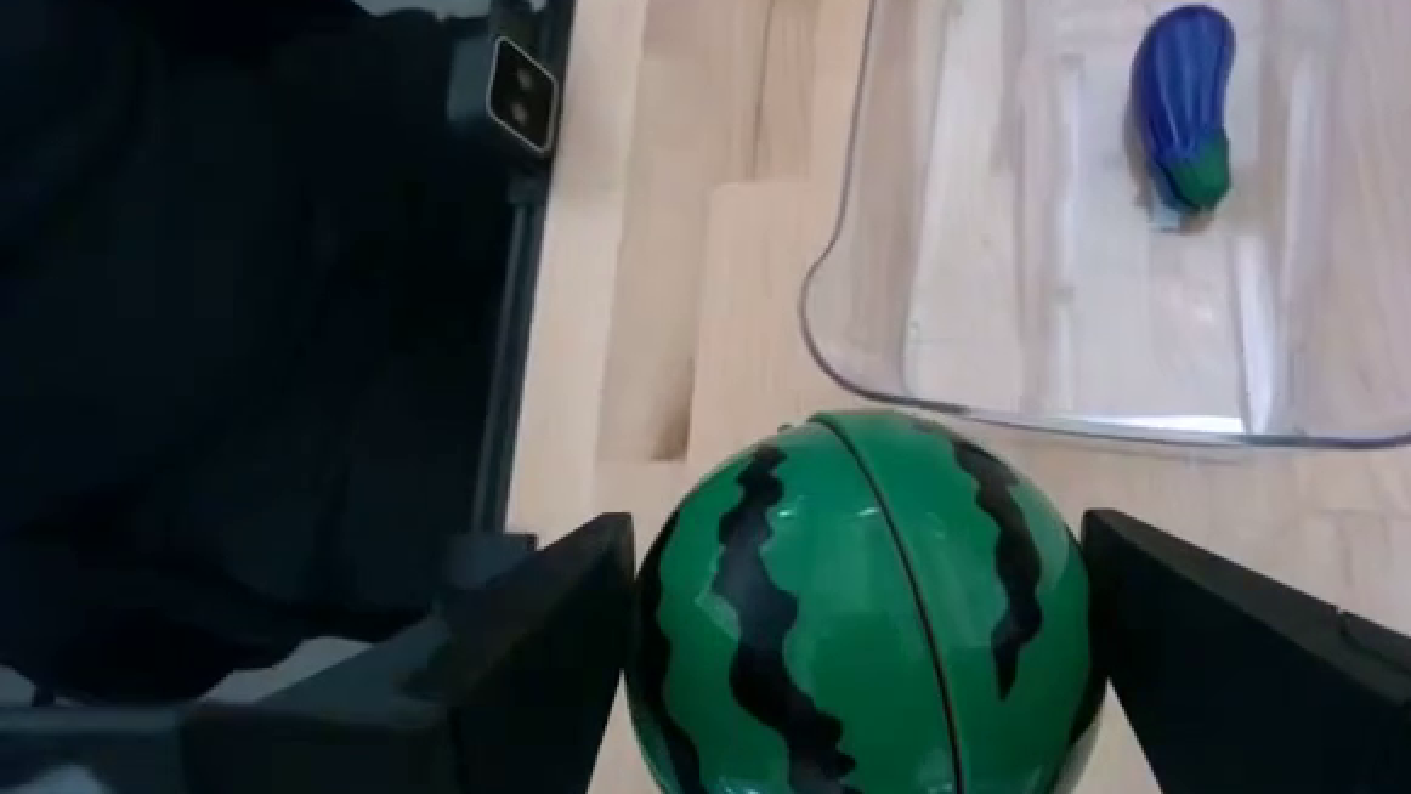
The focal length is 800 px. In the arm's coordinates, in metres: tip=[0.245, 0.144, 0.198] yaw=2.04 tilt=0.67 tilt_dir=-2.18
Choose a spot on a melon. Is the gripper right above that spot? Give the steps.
Melon: at (868, 625)
Where the gripper would land: (848, 541)
Error right in the picture ≈ 0.011 m
Error up in the picture ≈ -0.010 m
Picture right, in the arm's axes = (cos(yaw), sin(yaw)) = (cos(2.04), sin(2.04)) = (-0.452, 0.892)
Picture up, in the arm's axes = (-sin(yaw), cos(yaw)) = (-0.892, -0.452)
Move = error right × picture right + error up × picture up = 0.011 × (-0.452, 0.892) + (-0.010) × (-0.892, -0.452) = (0.004, 0.014) m
New position = tip + move = (0.245, 0.144) + (0.004, 0.014) = (0.249, 0.158) m
Length of the move = √(0.004² + 0.014²) = 0.015 m
Lined up (within 0.02 m)? 0.015 < 0.02, so yes
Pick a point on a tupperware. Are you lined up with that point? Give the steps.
Tupperware: at (1142, 239)
Where the gripper would land: (848, 541)
Error right in the picture ≈ 0.058 m
Error up in the picture ≈ 0.108 m
Picture right, in the arm's axes = (cos(yaw), sin(yaw)) = (cos(2.04), sin(2.04)) = (-0.452, 0.892)
Picture up, in the arm's axes = (-sin(yaw), cos(yaw)) = (-0.892, -0.452)
Move = error right × picture right + error up × picture up = 0.058 × (-0.452, 0.892) + 0.108 × (-0.892, -0.452) = (-0.123, 0.003) m
New position = tip + move = (0.245, 0.144) + (-0.123, 0.003) = (0.122, 0.147) m
Length of the move = √((-0.123)² + 0.003²) = 0.123 m
Lined up (within 0.02 m)? 0.123 ≥ 0.02, so no
